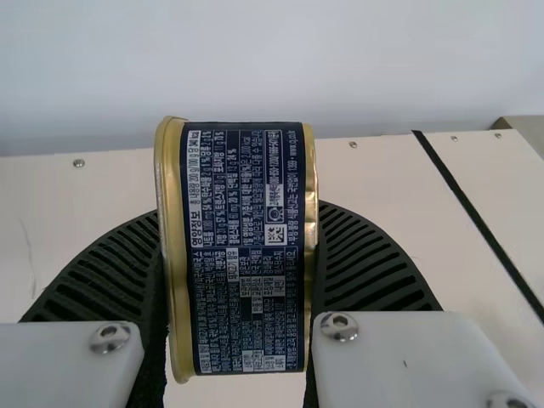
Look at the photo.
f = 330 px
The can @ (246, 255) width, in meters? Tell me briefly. The physical width of the can @ (246, 255) comes out to 0.046 meters.
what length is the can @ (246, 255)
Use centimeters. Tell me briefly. Measured end to end, the can @ (246, 255) is approximately 8.0 centimeters.
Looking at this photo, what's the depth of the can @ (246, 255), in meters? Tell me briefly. Seen from the camera, the can @ (246, 255) lies at a depth of 0.100 meters.
